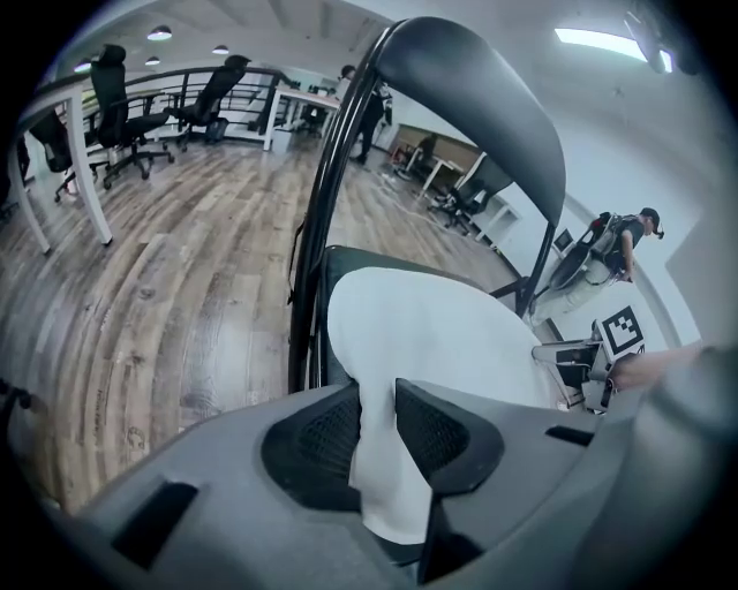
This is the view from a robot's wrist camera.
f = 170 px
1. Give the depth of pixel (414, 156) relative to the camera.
About 3.46 metres.
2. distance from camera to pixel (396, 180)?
The camera is 2.66 metres from pixel (396, 180).
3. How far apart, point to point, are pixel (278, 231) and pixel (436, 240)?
My estimate is 1.36 metres.
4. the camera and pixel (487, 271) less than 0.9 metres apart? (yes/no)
No
